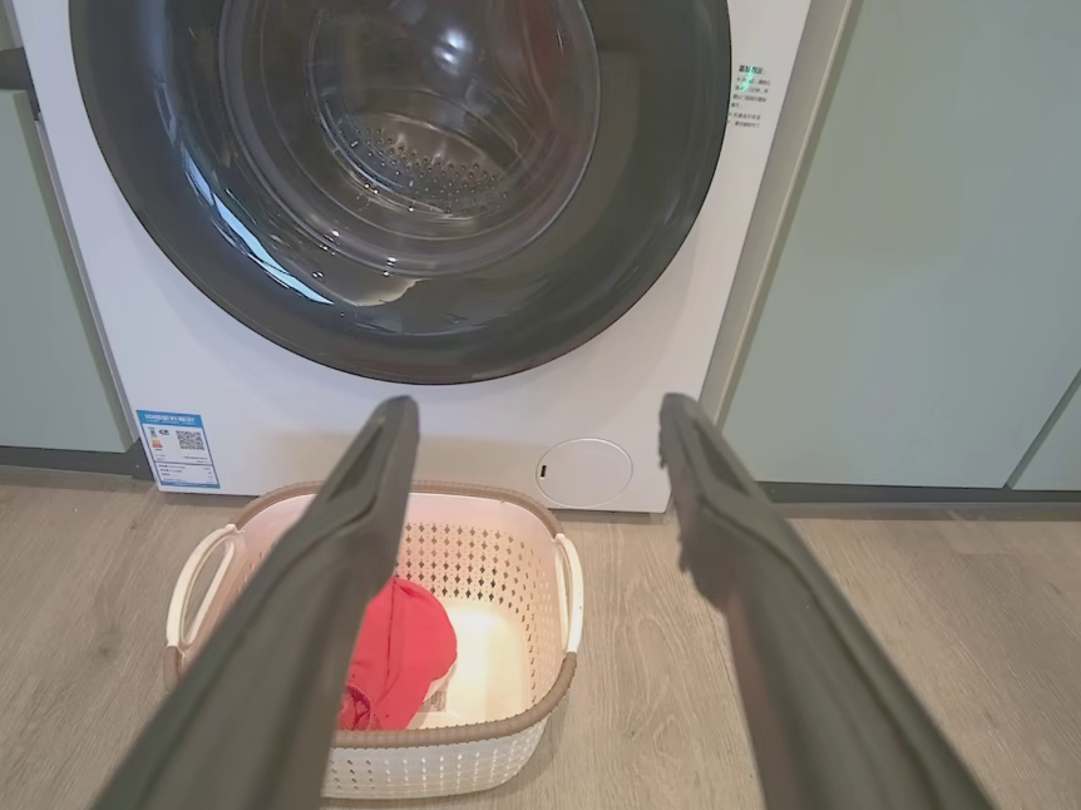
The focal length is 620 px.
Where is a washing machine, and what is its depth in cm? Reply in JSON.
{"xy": [406, 115], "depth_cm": 51.0}
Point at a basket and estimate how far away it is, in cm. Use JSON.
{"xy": [485, 548], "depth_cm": 60.8}
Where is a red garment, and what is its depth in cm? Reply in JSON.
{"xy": [401, 661], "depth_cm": 52.2}
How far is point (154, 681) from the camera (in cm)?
54.8
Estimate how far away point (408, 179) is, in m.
0.536
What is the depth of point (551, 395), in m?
0.645
